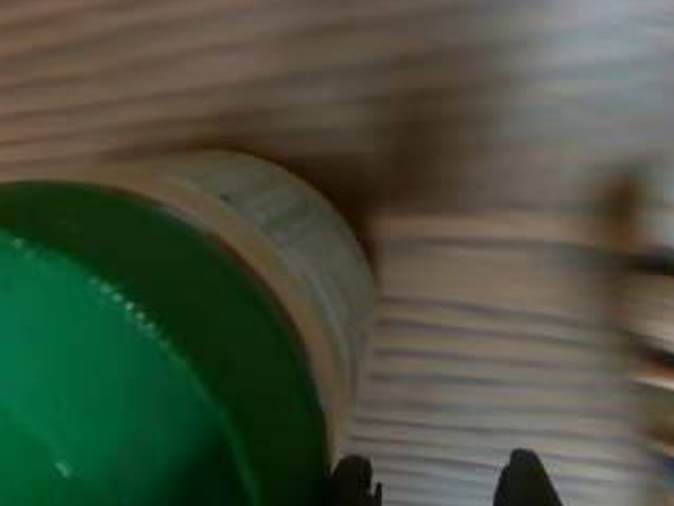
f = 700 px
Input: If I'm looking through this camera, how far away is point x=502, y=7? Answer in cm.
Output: 13.1 cm
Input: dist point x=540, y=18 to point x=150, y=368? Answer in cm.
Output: 10.0 cm
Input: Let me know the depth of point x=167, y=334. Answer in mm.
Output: 73 mm
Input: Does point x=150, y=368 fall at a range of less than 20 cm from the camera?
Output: Yep
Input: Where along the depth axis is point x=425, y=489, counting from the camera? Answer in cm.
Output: 15.3 cm
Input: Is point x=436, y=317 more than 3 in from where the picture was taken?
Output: Yep
